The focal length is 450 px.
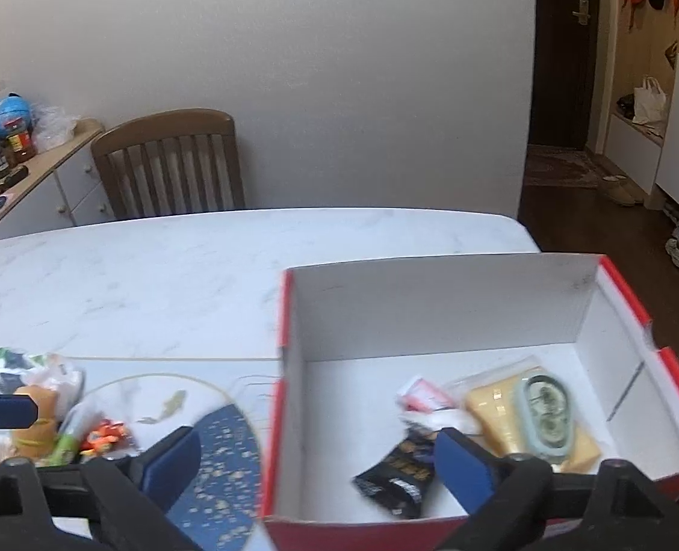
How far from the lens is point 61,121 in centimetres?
108.6

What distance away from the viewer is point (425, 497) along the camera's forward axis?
0.940 feet

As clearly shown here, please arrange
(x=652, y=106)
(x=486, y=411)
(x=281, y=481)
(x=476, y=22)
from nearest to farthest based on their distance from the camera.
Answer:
(x=281, y=481) → (x=486, y=411) → (x=476, y=22) → (x=652, y=106)

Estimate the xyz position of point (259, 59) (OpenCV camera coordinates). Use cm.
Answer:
(-20.7, -59.3, 110.6)

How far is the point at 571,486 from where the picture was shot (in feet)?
0.256

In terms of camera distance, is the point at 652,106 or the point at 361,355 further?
the point at 652,106

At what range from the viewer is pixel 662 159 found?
6.335ft

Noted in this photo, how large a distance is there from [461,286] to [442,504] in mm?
174

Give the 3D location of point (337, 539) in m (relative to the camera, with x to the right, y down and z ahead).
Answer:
(0.000, 0.129, 0.193)

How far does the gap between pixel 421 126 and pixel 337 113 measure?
23.9 cm

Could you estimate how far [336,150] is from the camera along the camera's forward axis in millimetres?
1268

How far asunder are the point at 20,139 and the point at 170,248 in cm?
89.6

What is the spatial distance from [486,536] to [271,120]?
126.9 cm

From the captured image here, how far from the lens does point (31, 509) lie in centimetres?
5.4

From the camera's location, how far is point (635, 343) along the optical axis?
285 mm

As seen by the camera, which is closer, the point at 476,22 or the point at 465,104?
the point at 476,22

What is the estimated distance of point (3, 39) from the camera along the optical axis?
96.4 centimetres

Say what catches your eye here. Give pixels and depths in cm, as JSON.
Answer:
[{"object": "yellow packet", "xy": [498, 412], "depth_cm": 31.4}, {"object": "pale green oval case", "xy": [546, 418], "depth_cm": 28.8}, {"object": "wooden chair", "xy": [173, 165], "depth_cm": 124.1}, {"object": "small pink-and-white packet", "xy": [425, 397], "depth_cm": 33.0}, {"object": "black snack packet", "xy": [398, 478], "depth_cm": 27.7}]
